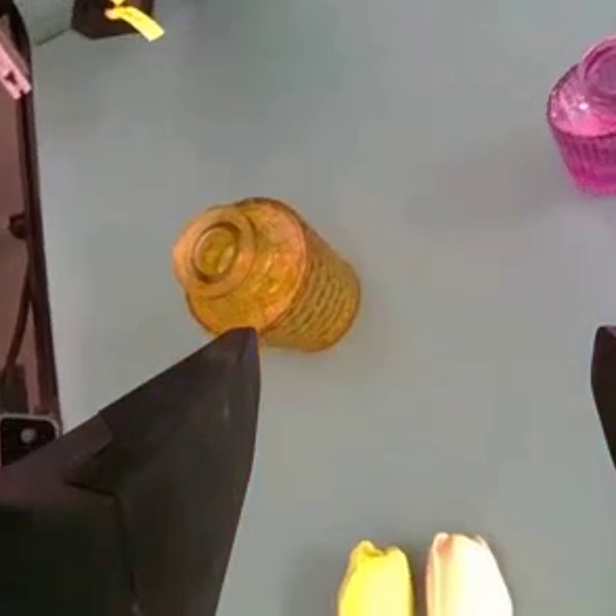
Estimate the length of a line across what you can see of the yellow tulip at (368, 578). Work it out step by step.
True span: about 3.0 cm
Opposite edges: (344, 578), (409, 578)
Span in pixels = 409 - 344 = 65 px
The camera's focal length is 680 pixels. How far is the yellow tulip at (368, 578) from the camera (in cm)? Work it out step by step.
Distance from the camera = focal length * true span / span in pixels = 680 * 3.0 / 65 = 31.4 cm
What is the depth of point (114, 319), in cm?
45.1
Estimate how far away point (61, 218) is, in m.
0.502
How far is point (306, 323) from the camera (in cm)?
34.3
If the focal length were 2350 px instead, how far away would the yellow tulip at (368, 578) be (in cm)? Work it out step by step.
Distance from the camera = focal length * true span / span in pixels = 2350 * 3.0 / 65 = 108.5 cm
